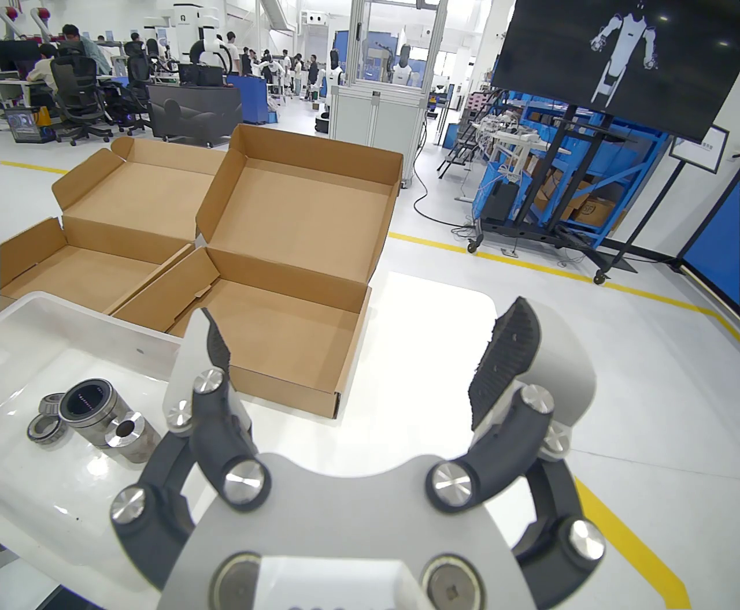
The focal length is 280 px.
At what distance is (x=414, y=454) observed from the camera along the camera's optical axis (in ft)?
1.117

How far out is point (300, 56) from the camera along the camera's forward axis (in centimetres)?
509.6

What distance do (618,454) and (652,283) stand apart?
180.7 cm

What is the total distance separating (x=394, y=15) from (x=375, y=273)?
3.062 meters

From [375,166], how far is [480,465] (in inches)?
20.05

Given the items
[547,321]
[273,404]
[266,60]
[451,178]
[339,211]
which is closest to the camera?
[547,321]

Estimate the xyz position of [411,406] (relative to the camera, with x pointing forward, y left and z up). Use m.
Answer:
(0.390, -0.073, -0.161)

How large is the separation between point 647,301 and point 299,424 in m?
2.498

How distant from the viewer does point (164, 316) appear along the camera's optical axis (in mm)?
420

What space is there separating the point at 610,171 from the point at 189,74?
405.0 cm

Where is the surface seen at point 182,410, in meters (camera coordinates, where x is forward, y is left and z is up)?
(0.081, 0.053, -0.035)

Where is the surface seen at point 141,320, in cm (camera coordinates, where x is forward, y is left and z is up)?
(38.7, 31.4, -3.8)

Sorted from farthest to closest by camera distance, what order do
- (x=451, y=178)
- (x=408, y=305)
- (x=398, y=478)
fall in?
1. (x=451, y=178)
2. (x=408, y=305)
3. (x=398, y=478)

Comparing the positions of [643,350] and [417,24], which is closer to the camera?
[643,350]

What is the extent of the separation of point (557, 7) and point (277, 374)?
213.1 cm

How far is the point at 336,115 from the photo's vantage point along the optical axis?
2.617 metres

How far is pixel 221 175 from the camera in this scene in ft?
1.609

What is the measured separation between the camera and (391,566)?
0.046m

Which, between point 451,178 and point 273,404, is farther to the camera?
point 451,178

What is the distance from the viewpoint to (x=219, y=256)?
499 mm

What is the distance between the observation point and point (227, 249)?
0.491 metres

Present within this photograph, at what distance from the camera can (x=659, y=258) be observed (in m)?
2.284

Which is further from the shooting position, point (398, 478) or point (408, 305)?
point (408, 305)
